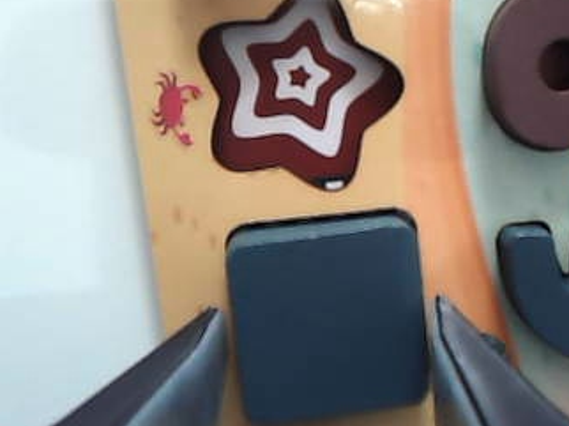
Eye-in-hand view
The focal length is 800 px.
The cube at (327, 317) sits 12.7 cm from the camera.
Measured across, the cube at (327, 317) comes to 3.0 cm.
